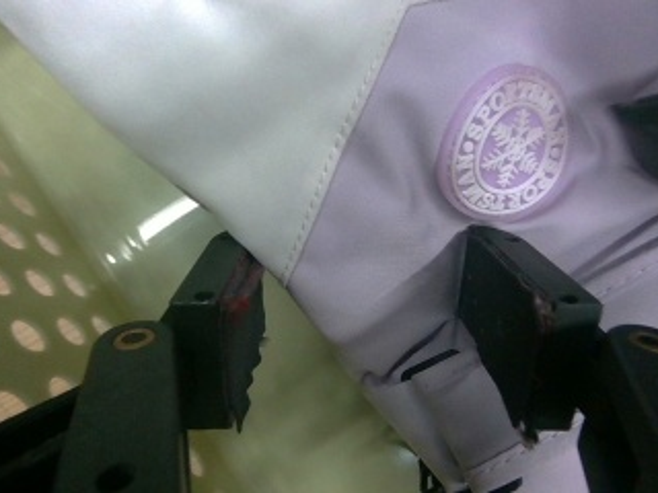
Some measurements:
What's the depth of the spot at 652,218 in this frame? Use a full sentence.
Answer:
From the lens, the spot at 652,218 is about 9.4 centimetres away.
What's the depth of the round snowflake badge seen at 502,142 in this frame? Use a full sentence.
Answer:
From the lens, the round snowflake badge seen at 502,142 is about 7.8 centimetres away.
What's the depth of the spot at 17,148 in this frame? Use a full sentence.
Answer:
From the lens, the spot at 17,148 is about 15.1 centimetres away.
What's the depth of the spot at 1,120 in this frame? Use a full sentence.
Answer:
From the lens, the spot at 1,120 is about 15.2 centimetres away.
